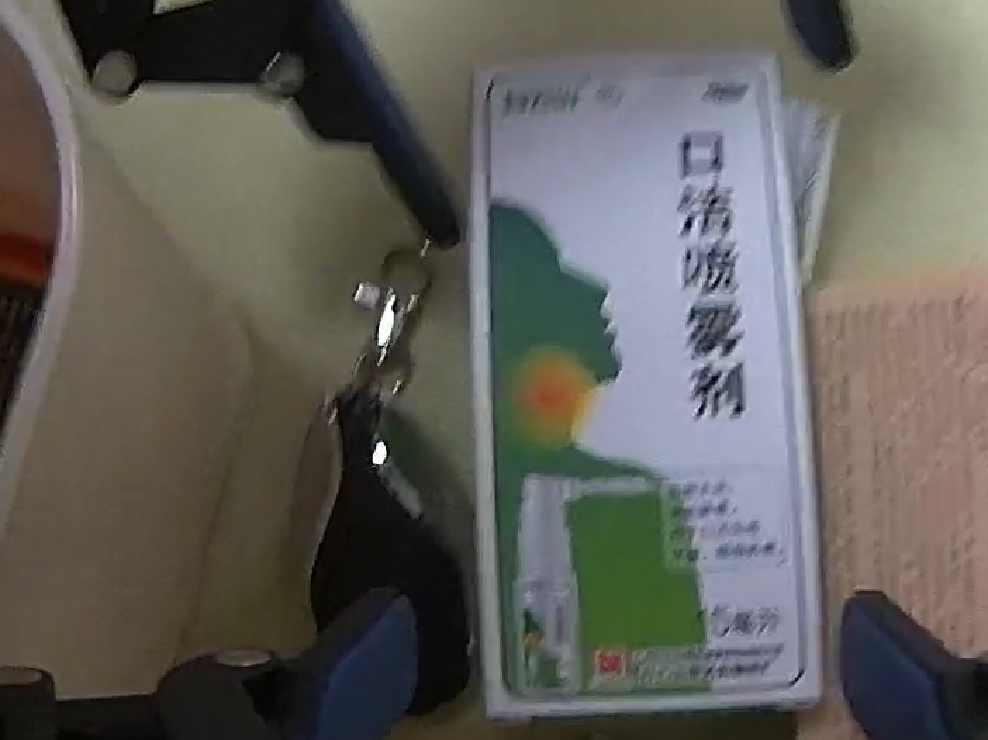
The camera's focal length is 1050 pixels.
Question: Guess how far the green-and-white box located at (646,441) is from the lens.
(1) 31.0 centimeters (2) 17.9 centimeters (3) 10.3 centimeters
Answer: (2) 17.9 centimeters

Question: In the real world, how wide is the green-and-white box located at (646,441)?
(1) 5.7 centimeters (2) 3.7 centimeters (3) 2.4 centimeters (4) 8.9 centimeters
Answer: (1) 5.7 centimeters

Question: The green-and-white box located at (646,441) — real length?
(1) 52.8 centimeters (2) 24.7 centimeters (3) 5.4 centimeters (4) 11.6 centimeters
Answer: (4) 11.6 centimeters

